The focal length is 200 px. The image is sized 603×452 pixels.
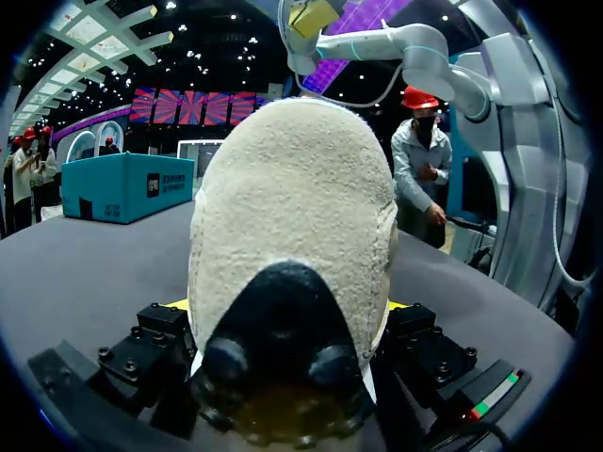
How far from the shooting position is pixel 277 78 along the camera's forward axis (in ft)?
14.29

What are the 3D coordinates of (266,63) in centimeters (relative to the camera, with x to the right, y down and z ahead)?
(-72.6, -404.8, 372.1)

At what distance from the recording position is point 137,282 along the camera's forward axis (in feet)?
0.46

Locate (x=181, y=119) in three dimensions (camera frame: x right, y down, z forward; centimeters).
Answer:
(-297.4, -278.6, 404.4)

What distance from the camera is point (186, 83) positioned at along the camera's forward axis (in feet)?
12.01

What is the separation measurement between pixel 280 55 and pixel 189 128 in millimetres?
2925

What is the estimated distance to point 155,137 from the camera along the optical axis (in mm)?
3932

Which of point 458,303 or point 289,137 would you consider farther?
point 458,303

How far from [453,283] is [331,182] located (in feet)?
0.83

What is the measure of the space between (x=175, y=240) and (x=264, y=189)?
0.27 m

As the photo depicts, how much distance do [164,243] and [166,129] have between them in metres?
5.54

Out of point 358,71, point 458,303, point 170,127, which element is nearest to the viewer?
point 458,303

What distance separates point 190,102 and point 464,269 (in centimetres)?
584.2

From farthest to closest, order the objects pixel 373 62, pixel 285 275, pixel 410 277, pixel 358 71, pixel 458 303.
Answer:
pixel 358 71 > pixel 373 62 > pixel 410 277 > pixel 458 303 > pixel 285 275

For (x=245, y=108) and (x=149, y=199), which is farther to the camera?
(x=245, y=108)

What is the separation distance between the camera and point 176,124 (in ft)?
13.25

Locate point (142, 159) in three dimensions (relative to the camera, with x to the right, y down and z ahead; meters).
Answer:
(-0.319, -0.138, 0.310)

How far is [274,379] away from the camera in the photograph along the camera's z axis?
0.129 feet

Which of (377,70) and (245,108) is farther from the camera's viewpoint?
(245,108)

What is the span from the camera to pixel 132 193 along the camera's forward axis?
0.29 m

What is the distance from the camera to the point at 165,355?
4.4 cm

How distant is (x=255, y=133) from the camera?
0.175 ft

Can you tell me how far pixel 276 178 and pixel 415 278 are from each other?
23.2cm
